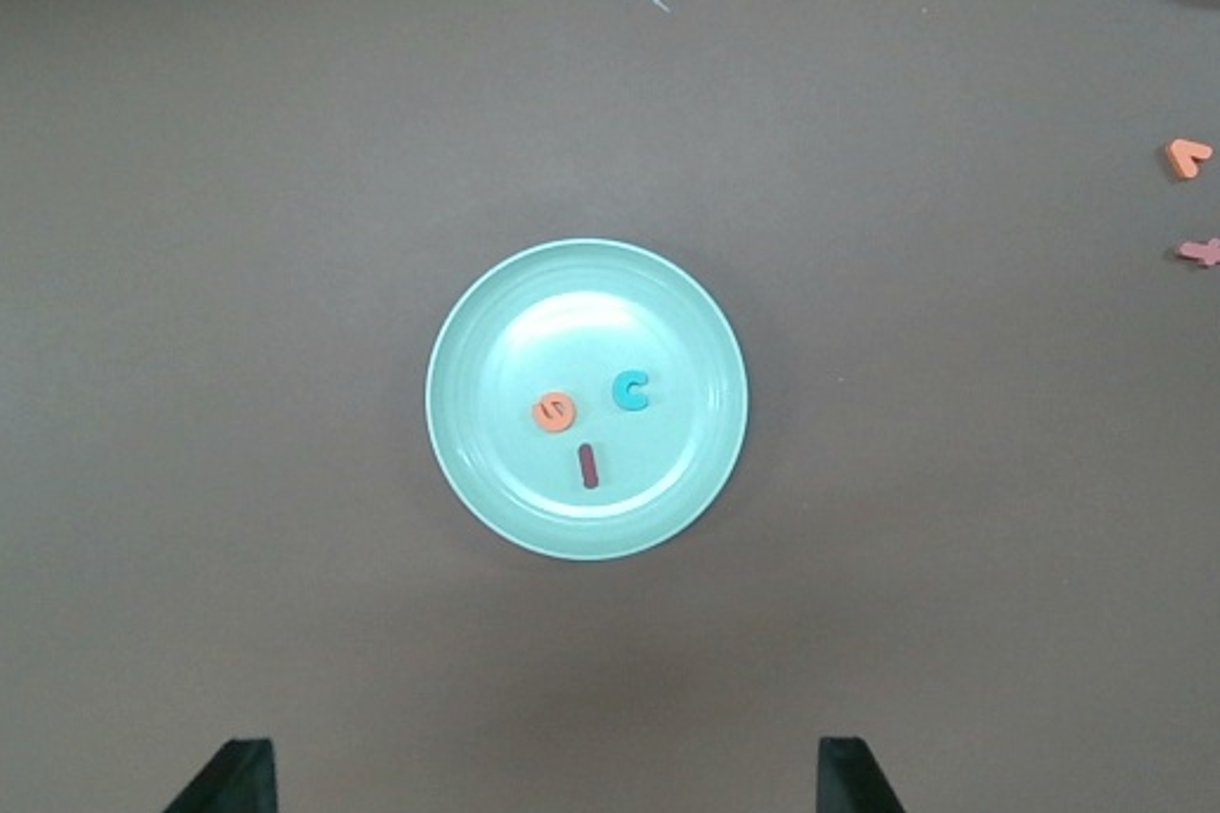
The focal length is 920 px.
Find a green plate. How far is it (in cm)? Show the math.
Pixel: (495, 509)
Endpoints: (472, 285), (701, 514)
Size in pixels = sqrt((701 - 472)^2 + (514 - 285)^2) = 324 px
Actual size ≈ 19.9 cm
Depth = focal length * actual size / size in pixels = 920 * 19.9 / 324 = 56.5 cm
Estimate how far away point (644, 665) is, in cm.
59.7
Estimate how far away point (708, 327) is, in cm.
56.4
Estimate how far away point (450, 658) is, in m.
0.598
